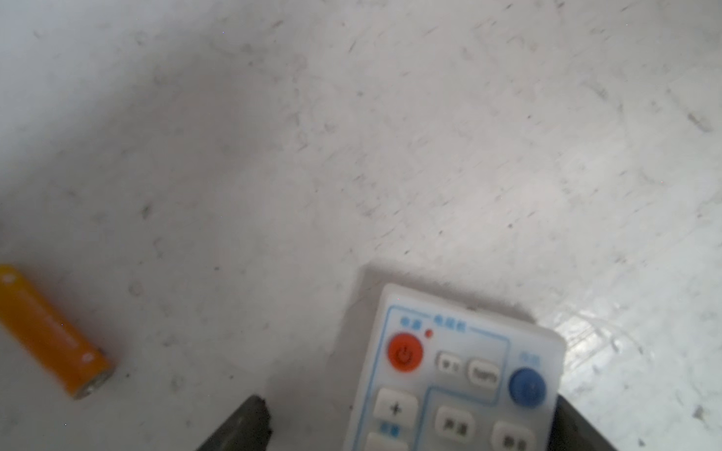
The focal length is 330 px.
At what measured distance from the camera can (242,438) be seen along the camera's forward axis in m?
0.084

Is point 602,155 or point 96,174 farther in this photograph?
point 96,174

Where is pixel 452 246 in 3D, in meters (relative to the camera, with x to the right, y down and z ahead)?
(0.027, 0.006, 0.095)

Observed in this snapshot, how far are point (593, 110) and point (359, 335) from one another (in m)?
0.093

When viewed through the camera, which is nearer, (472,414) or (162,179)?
(472,414)

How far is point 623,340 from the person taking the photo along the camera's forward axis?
0.088 m

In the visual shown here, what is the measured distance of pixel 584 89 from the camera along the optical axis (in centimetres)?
9.1

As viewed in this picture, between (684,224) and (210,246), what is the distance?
14.0cm

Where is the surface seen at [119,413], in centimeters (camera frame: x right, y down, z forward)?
(-7.0, 5.2, 10.8)

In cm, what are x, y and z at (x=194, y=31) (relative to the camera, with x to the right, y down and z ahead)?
(-5.0, -5.6, 10.8)

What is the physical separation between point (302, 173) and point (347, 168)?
0.013 meters

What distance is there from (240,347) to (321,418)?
0.101 ft

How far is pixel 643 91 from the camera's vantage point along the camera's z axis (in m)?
0.088

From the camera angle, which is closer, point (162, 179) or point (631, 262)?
point (631, 262)

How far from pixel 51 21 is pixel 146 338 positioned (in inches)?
3.78

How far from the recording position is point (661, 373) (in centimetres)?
8.6

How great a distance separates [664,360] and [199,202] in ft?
0.472

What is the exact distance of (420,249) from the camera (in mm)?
97

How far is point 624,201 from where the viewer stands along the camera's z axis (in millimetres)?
88

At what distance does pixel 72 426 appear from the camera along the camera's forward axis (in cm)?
11.0

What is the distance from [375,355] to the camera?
8.4 centimetres
